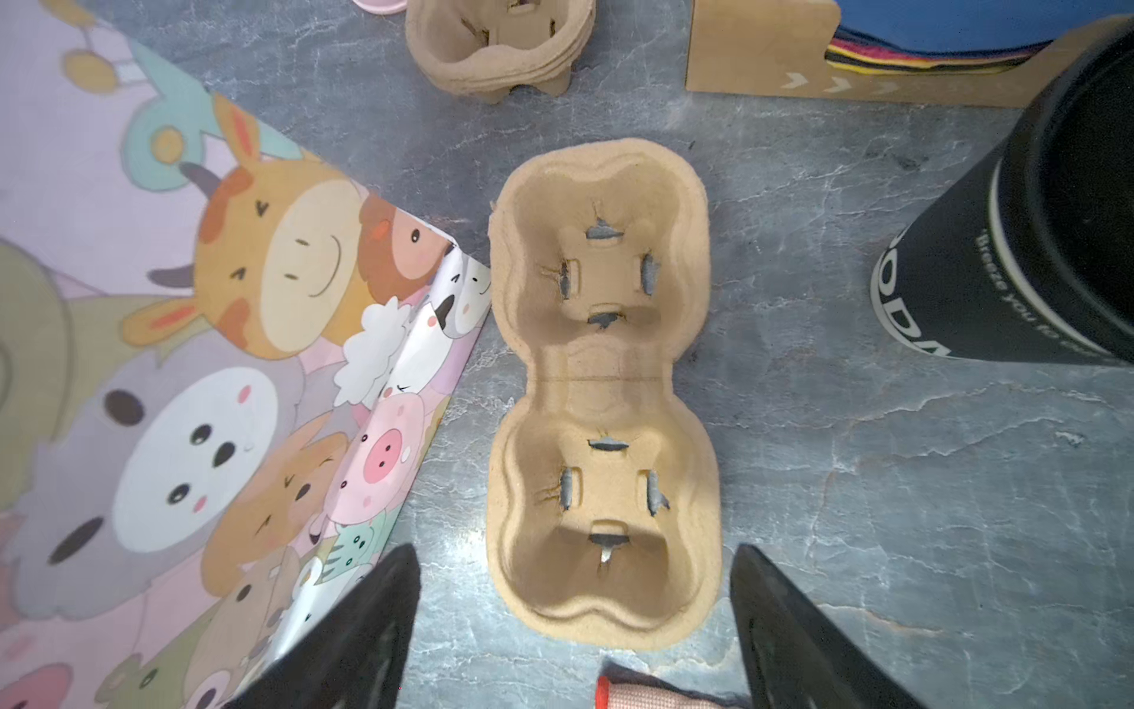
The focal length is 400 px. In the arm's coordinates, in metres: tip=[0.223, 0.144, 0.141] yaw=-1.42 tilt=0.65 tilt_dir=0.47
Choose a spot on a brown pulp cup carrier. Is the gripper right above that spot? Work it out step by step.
Brown pulp cup carrier: at (604, 485)
Where the gripper would land: (622, 474)
Gap right in the picture: about -0.010 m
Gap up in the picture: about -0.006 m
Picture right, in the arm's axes = (cos(yaw), sin(yaw)) = (cos(-1.42), sin(-1.42)) = (0.150, -0.989)
Picture up, in the arm's axes = (-sin(yaw), cos(yaw)) = (0.989, 0.150)
Move = gap right * picture right + gap up * picture up = -0.010 * (0.150, -0.989) + (-0.006) * (0.989, 0.150) = (-0.007, 0.009) m
Goal = tip + move = (0.223, 0.144) + (-0.007, 0.009) = (0.216, 0.153) m
Length of the move = sqrt((-0.007)^2 + 0.009^2) = 0.011 m
Lined up (within 0.02 m)? 0.011 < 0.02, so yes
